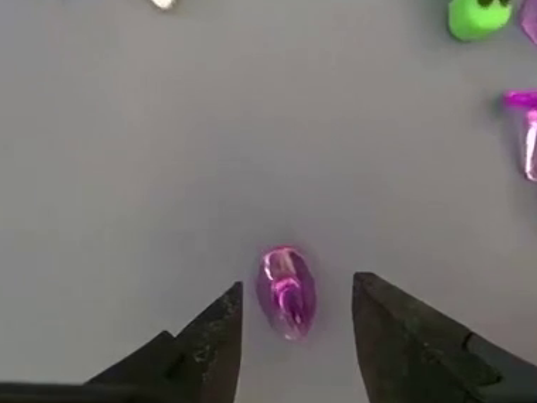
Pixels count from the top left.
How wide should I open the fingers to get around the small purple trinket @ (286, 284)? Around 1.5 centimetres.
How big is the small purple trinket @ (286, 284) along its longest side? Around 2.4 centimetres.
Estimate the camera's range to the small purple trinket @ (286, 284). Around 11.5 centimetres.
